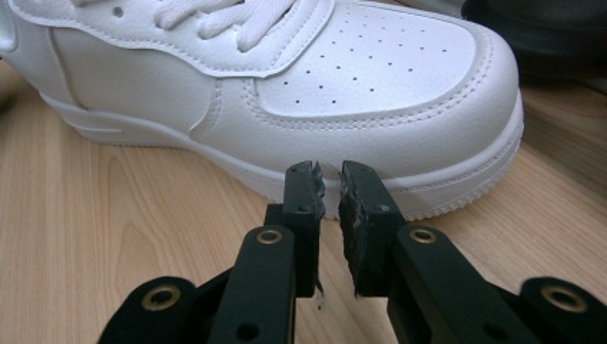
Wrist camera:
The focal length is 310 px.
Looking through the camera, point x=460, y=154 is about 88mm away.
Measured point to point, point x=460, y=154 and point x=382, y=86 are 29mm apart.
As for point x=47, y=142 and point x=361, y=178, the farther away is point x=47, y=142.
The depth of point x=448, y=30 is 100mm.
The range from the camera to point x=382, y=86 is 93mm.
